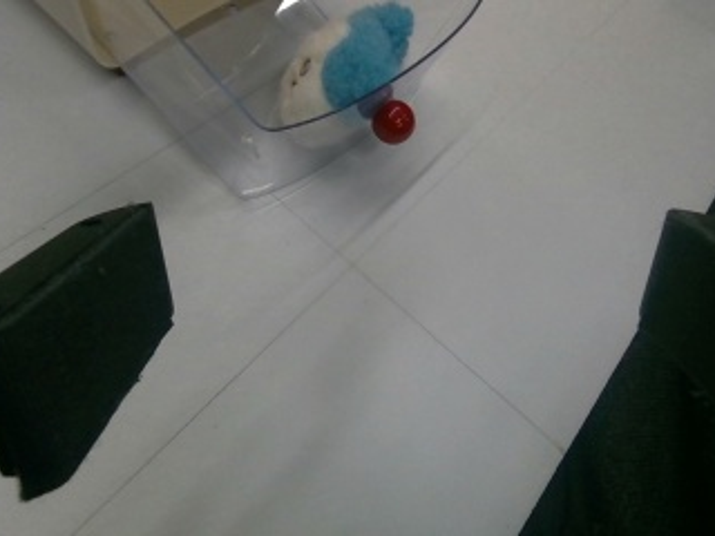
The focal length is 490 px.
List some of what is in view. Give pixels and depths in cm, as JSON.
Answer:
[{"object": "blue-and-white plush", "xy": [354, 59], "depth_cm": 17.5}]

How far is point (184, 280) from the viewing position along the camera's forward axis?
182mm

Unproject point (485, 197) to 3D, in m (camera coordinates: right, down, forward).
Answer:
(0.059, -0.032, 0.221)

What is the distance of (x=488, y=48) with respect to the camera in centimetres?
26.6

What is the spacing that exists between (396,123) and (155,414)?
0.134 m

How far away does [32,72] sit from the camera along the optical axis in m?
0.211

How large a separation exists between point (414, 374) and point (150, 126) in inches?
5.95

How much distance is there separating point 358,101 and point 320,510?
135 mm

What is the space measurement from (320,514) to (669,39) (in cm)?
34.0

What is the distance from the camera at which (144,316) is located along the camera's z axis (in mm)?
81

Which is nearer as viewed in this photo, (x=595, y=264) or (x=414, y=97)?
(x=595, y=264)

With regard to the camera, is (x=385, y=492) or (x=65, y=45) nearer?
(x=385, y=492)

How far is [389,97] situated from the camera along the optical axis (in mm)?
183

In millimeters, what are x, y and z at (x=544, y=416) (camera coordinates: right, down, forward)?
(71, 57, 182)

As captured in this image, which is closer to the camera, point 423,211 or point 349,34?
point 349,34

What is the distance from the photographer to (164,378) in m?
0.165

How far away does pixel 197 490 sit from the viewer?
0.152 m

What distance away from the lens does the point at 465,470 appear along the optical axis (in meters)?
0.168
